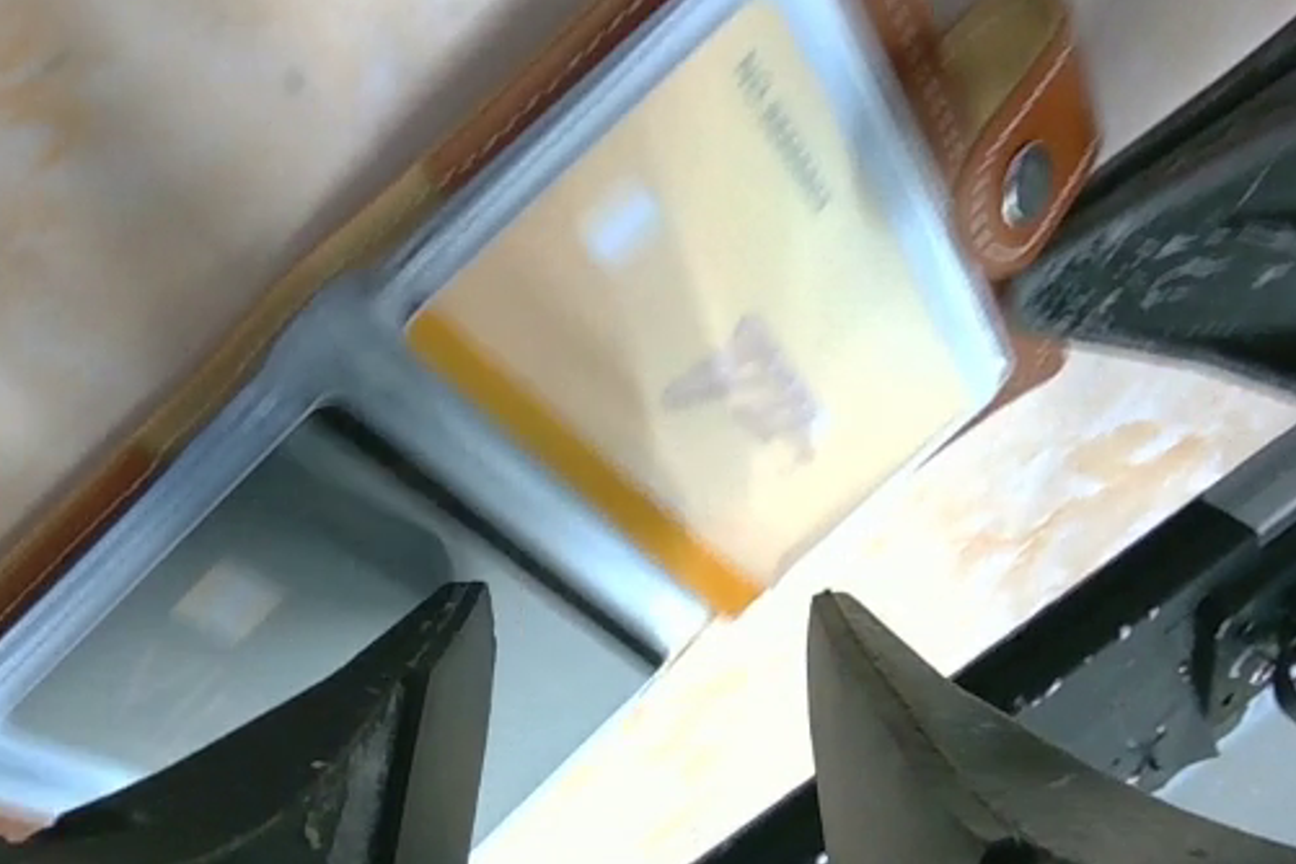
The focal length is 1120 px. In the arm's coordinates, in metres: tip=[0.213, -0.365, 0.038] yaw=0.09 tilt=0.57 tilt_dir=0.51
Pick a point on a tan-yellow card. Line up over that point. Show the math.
Tan-yellow card: at (702, 350)
Going straight down, the gripper lands at: (591, 560)
Error right in the picture ≈ 0.018 m
Error up in the picture ≈ 0.029 m
Picture right, in the arm's axes = (cos(yaw), sin(yaw)) = (cos(0.09), sin(0.09)) = (0.996, 0.090)
Picture up, in the arm's axes = (-sin(yaw), cos(yaw)) = (-0.090, 0.996)
Move = error right · picture right + error up · picture up = 0.018 · (0.996, 0.090) + 0.029 · (-0.090, 0.996) = (0.015, 0.031) m
Goal = tip + move = (0.213, -0.365) + (0.015, 0.031) = (0.228, -0.334) m
Length of the move = √(0.015² + 0.031²) = 0.034 m
Lined up already (within 0.02 m)? 0.034 ≥ 0.02, so no
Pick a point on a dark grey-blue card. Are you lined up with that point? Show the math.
Dark grey-blue card: at (213, 645)
Going straight down, the gripper lands at: (591, 560)
Error right in the picture ≈ -0.051 m
Error up in the picture ≈ 0.006 m, after correcting for the viewing angle (in raw pixels, the point is below the landing spot)
Picture right, in the arm's axes = (cos(yaw), sin(yaw)) = (cos(0.09), sin(0.09)) = (0.996, 0.090)
Picture up, in the arm's axes = (-sin(yaw), cos(yaw)) = (-0.090, 0.996)
Move = error right · picture right + error up · picture up = -0.051 · (0.996, 0.090) + 0.006 · (-0.090, 0.996) = (-0.051, 0.001) m
Goal = tip + move = (0.213, -0.365) + (-0.051, 0.001) = (0.162, -0.364) m
Length of the move = √((-0.051)² + 0.001²) = 0.051 m
Lined up (within 0.02 m)? 0.051 ≥ 0.02, so no
